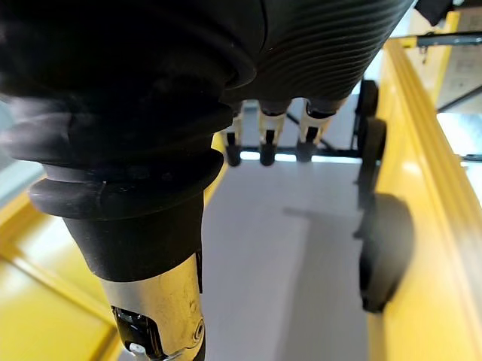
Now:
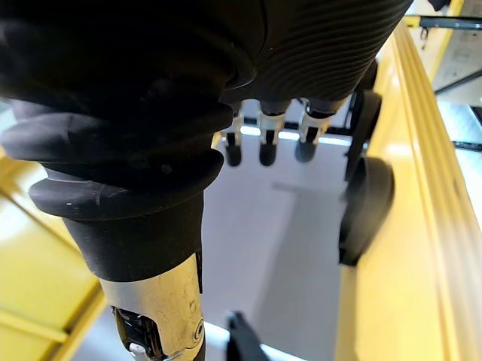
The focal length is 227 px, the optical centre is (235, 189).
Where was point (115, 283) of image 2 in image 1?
on the gripper
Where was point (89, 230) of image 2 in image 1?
on the gripper
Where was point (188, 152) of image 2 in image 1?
on the gripper
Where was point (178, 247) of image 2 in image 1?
on the gripper
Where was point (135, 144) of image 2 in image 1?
on the gripper
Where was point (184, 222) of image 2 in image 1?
on the gripper
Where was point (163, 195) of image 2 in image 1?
on the gripper
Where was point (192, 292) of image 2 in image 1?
on the gripper
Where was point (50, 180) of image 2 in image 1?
on the gripper
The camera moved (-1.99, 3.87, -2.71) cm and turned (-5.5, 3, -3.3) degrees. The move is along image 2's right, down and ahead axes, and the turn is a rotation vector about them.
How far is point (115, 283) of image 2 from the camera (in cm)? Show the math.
Same point in image 1: it moves with the camera, so can't triangulate
Depth ≈ 8.3 cm
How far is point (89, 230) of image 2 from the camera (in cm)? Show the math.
Same point in image 1: it moves with the camera, so can't triangulate
Depth ≈ 6.9 cm
